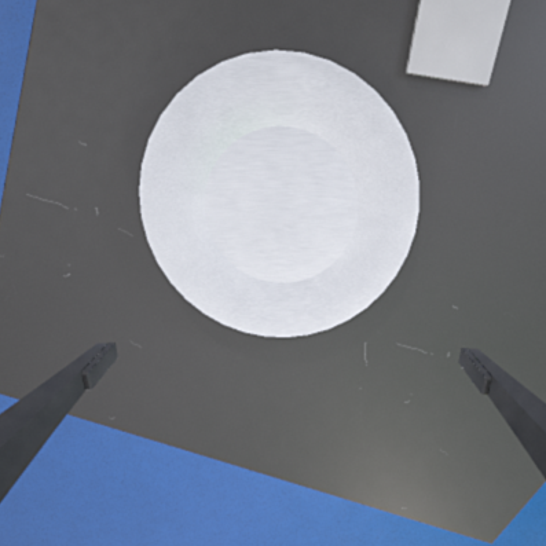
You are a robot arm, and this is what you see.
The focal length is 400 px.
the tile at <458, 26> distance from the plate at <279, 193> (centimeters) = 18
the plate at <279, 193> depth from viewpoint (centimeters) = 35
the surface at <138, 61> vs the surface at <301, 350> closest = surface at <138, 61>
depth at the tile at <458, 26> (centimeters) = 31
sensor-to-surface at <270, 94> distance (centimeters) = 32
closer to camera (the surface at <87, 304> vs the surface at <350, 534>) = surface at <87, 304>
measured distance the surface at <87, 304> to the surface at <234, 165> (centimeters) = 19
estimated depth of the surface at <249, 216> (centimeters) = 36
